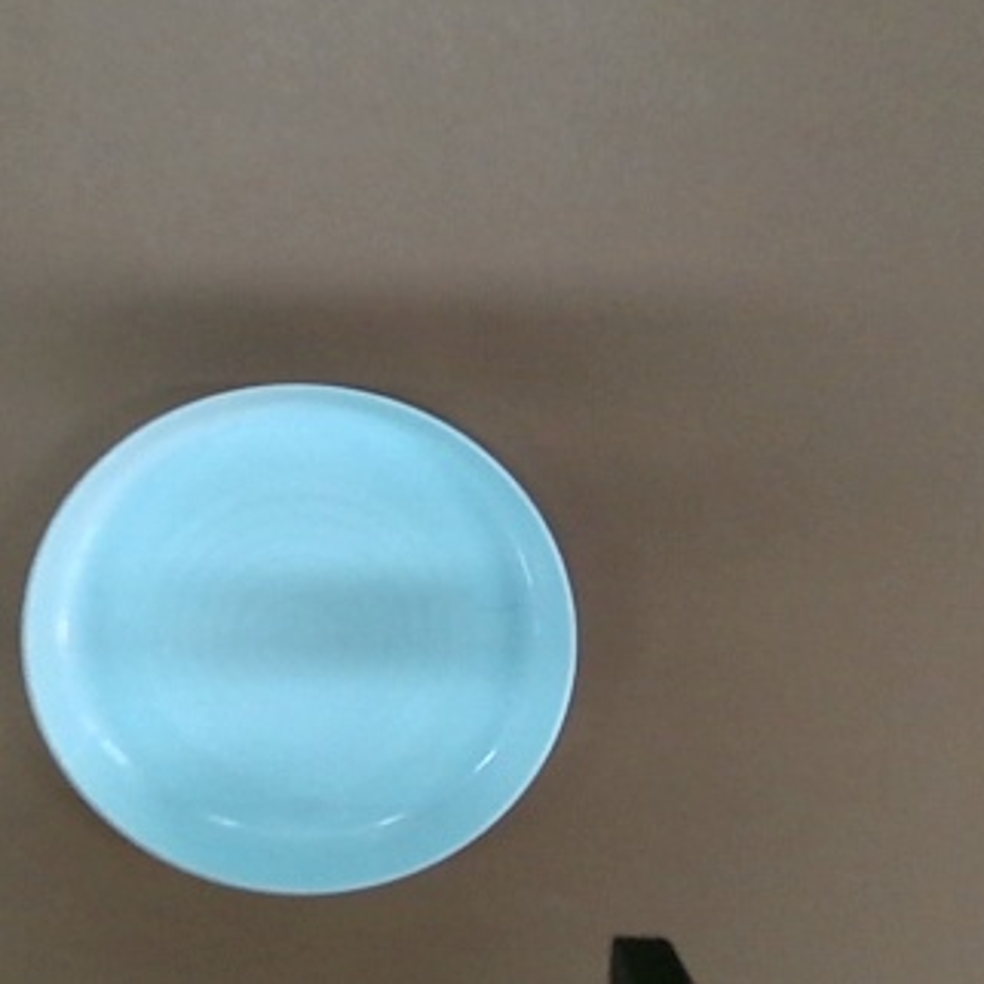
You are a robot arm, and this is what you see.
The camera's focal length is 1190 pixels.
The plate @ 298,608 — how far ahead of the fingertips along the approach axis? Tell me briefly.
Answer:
For the fingertips to be even with the plate @ 298,608, the arm must advance 246mm.
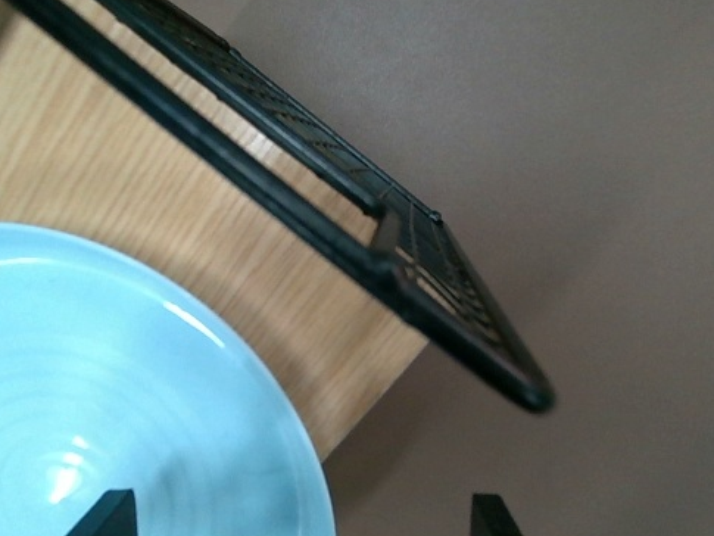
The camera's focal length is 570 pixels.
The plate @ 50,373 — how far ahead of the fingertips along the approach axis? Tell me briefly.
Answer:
For the fingertips to be even with the plate @ 50,373, the arm must advance 17mm.
